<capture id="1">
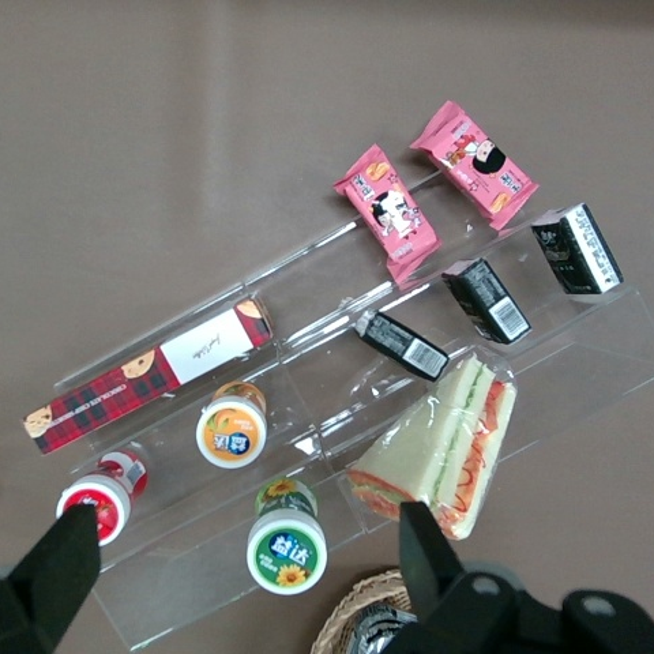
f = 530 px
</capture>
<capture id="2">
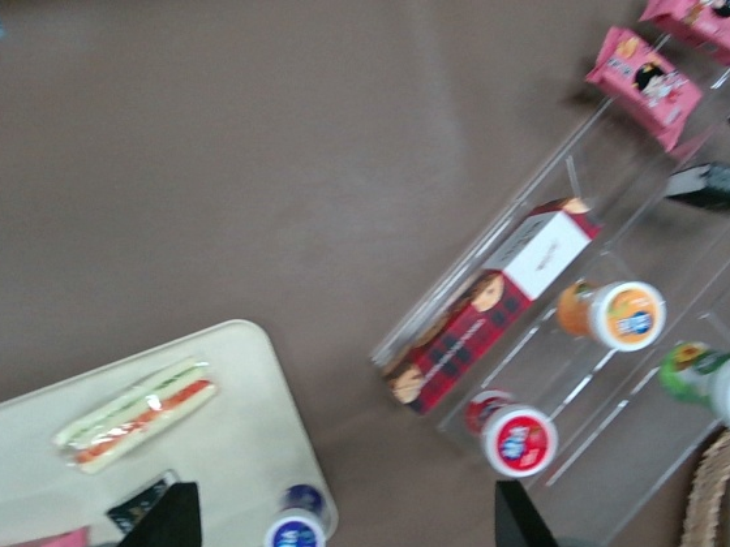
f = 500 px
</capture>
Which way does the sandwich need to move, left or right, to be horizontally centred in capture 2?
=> Right
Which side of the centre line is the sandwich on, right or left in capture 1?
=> Right
